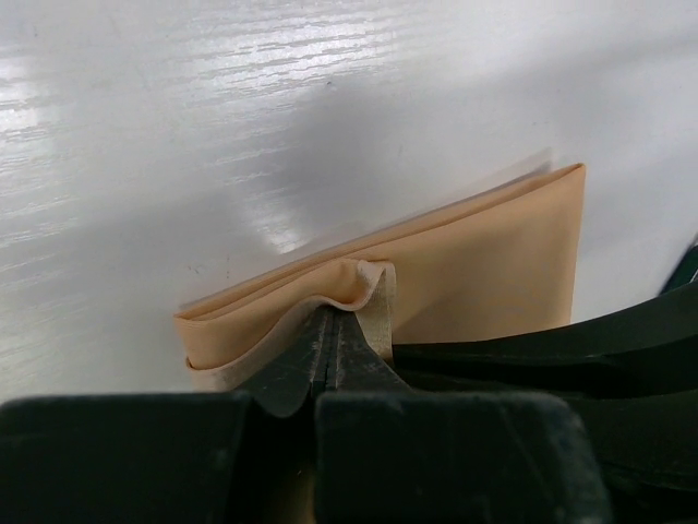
The distance between the lens and pixel column 471, row 58 is 14.6 cm.
The distance between the lens and pixel column 112, row 376 is 12.7 cm.
The distance between the lens and pixel column 653, row 497 is 8.4 cm.
The distance between the lens and pixel column 245, row 179 is 12.5 cm.
